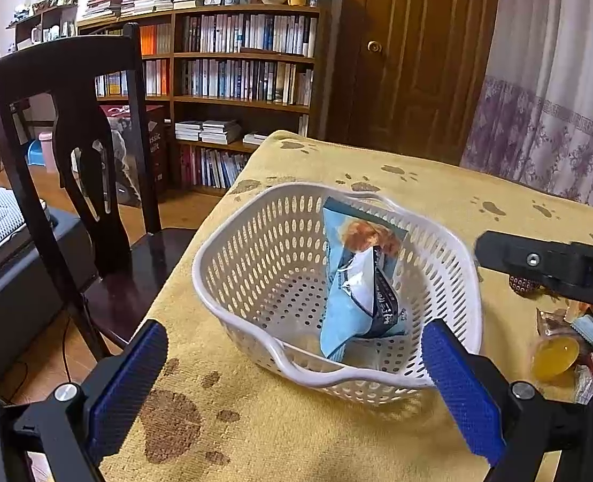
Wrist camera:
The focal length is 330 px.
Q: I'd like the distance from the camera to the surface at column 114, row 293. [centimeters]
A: 64
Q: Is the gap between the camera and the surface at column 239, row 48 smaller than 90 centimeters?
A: no
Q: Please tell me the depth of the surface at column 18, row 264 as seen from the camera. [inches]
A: 32
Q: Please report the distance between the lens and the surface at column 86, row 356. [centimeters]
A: 88
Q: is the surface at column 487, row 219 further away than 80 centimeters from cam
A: no
